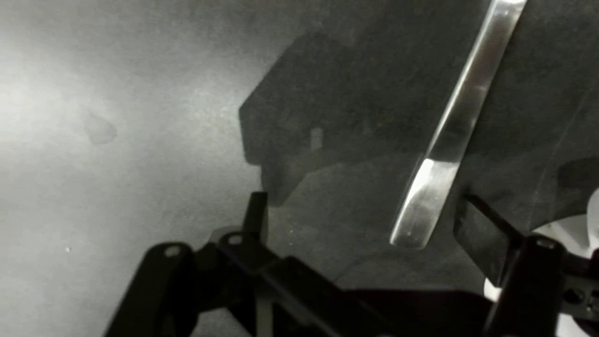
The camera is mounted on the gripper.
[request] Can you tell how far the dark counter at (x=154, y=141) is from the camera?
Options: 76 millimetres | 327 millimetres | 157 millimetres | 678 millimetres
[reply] 157 millimetres
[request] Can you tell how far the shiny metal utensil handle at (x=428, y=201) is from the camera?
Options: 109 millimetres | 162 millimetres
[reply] 162 millimetres
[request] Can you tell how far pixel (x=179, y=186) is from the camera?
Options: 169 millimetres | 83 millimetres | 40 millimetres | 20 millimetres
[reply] 169 millimetres
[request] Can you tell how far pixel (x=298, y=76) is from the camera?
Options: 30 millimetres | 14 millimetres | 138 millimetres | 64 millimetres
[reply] 138 millimetres
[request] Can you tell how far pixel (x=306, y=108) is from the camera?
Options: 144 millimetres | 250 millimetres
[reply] 144 millimetres
